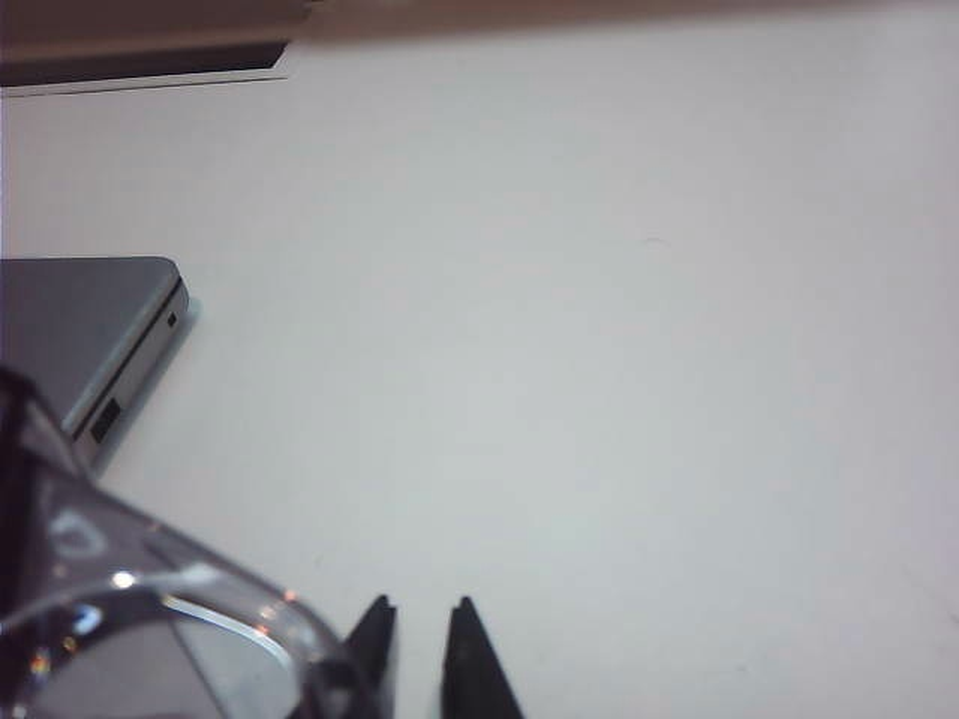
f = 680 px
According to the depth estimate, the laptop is 8.4 inches from the camera.
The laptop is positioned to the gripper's left.
